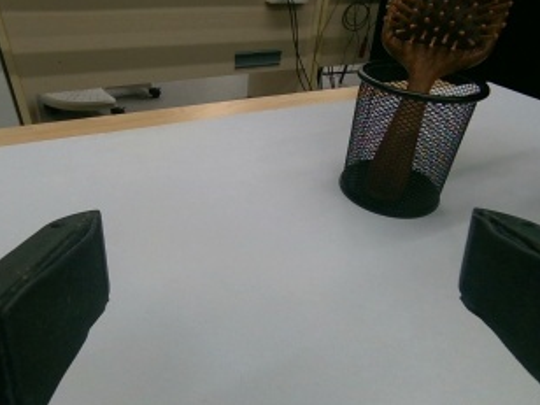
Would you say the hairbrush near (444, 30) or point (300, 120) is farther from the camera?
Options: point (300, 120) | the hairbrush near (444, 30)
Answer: point (300, 120)
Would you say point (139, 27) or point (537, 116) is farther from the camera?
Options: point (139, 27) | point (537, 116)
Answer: point (139, 27)
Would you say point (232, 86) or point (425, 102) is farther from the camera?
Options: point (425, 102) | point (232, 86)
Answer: point (232, 86)
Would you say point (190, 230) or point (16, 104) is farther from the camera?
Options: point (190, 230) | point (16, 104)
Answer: point (16, 104)
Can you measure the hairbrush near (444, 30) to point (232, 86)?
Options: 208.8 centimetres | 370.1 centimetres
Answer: 208.8 centimetres
